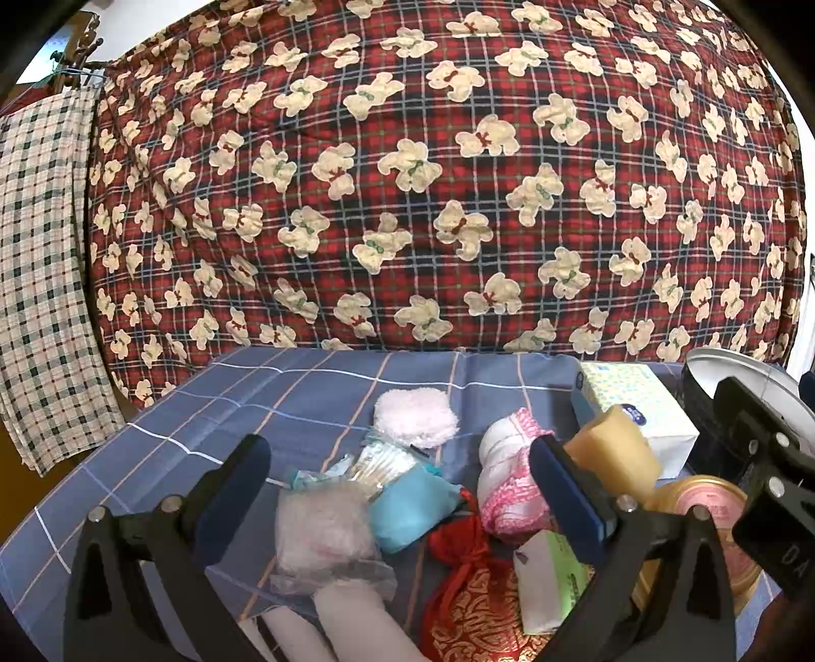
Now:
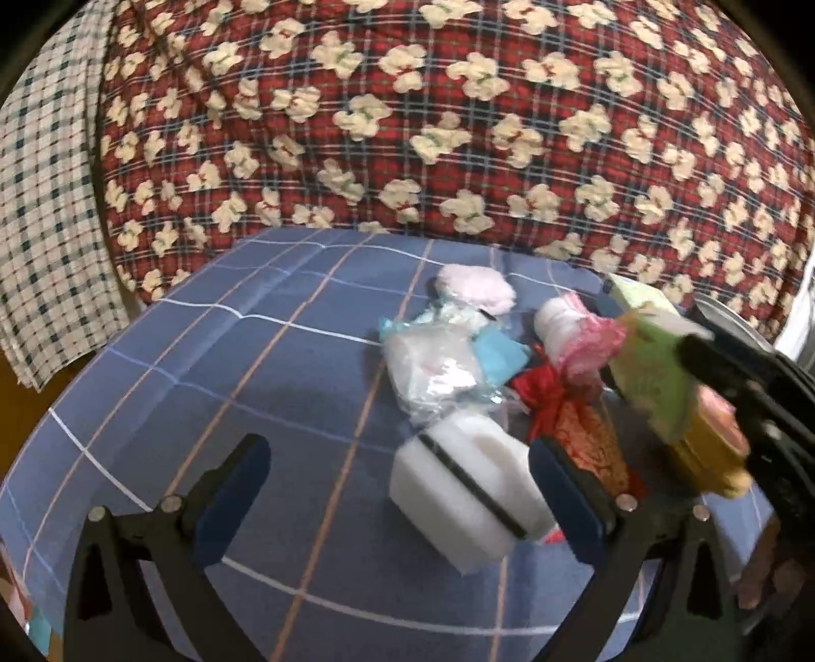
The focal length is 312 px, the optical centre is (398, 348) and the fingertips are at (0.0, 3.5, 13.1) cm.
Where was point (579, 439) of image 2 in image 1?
[473, 621]
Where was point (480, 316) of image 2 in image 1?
[406, 457]
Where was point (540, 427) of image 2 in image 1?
[439, 599]
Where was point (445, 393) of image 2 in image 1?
[320, 569]
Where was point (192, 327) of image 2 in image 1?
[147, 459]
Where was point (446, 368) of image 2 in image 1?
[324, 540]
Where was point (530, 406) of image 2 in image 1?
[446, 564]
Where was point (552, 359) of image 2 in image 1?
[480, 506]
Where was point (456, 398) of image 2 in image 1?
[334, 574]
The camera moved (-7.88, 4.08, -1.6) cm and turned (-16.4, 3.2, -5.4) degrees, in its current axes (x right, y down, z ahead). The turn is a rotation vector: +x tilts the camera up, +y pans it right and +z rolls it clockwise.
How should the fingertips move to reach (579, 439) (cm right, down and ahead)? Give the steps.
In image 1: (473, 621)
Lens distortion: too large to triangulate
Estimated depth ≈ 14.1 cm
Right of the camera ≈ 9.6 cm
Down from the camera ≈ 4.9 cm
Offset = (right, down, depth) - fingertips = (9.6, 4.9, 14.1) - (0.0, 3.5, 13.1) = (9.6, 1.4, 1.0) cm
If I closed now, would that point be between the fingertips? no
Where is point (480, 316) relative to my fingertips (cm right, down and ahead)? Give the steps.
In image 1: (406, 457)
Lens distortion: small
Without the rotation = (406, 457) rotated by (16.4, -3.2, 5.4) degrees = (383, 363)
Shift in x = 383 - 480 = -97 px
Pixels from centre = 383 - 398 = -15 px
Depth = (focal length × move right - pixels from centre × move ahead) / shift = (312 × (-7.88) - (-15) × (-1.6)) / (-97) = (-2458.56 - 24) / (-97) = -2482.56 / (-97) = 25.6 cm
Right of the camera ≈ 6.9 cm
Down from the camera ≈ -2.7 cm
Offset = (right, down, depth) - fingertips = (6.9, -2.7, 25.6) - (0.0, 3.5, 13.1) = (6.9, -6.2, 12.5) cm
If I closed now, would that point be between the fingertips? no
